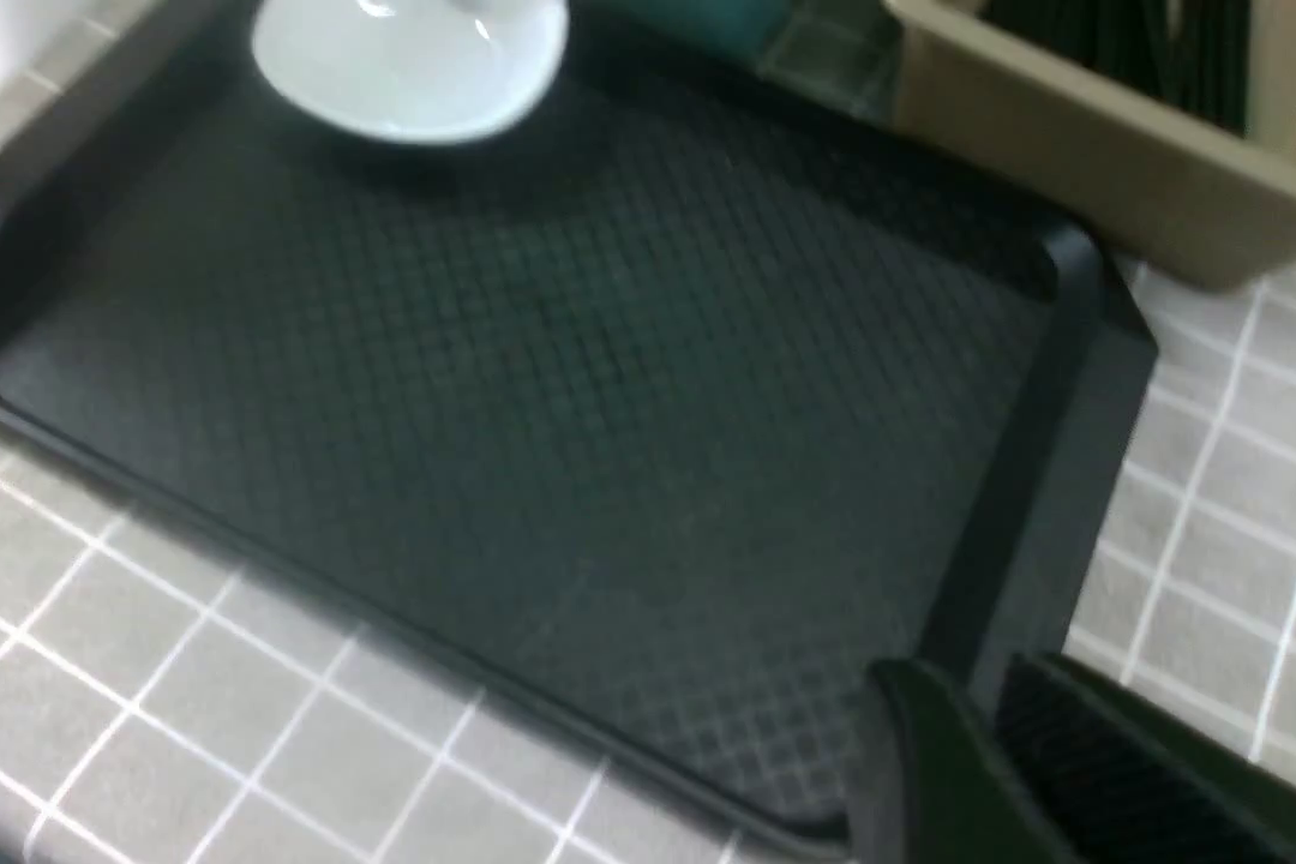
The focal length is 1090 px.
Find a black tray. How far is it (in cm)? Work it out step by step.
Position in the image: (645, 385)
Opposite edges: (63, 95), (1073, 605)
Size in the image = √((1073 - 63)² + (605 - 95)²) = 1131 px
Actual size ≈ 42.9 cm
Depth = focal length × actual size / size in the image = 1090 × 42.9 / 1131 = 41.3 cm
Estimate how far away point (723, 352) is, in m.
0.433
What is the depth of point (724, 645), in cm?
37.8
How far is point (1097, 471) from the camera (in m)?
0.403
